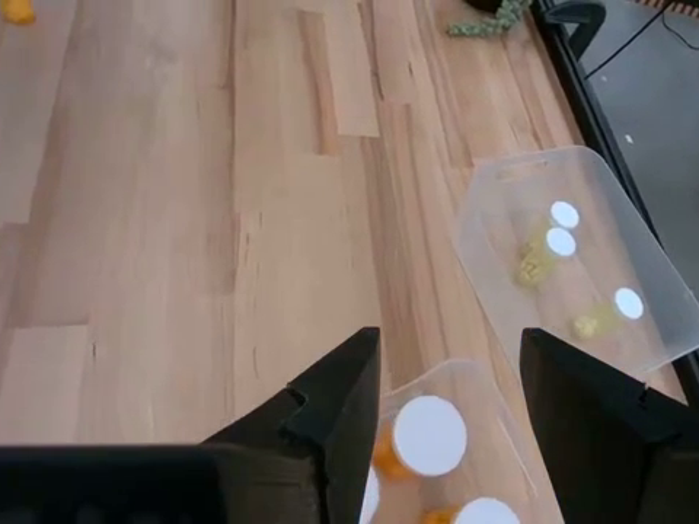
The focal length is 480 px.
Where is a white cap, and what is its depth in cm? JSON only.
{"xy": [430, 428], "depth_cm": 27.6}
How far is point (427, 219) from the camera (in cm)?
43.8
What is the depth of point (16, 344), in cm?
29.6
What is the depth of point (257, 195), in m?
0.396
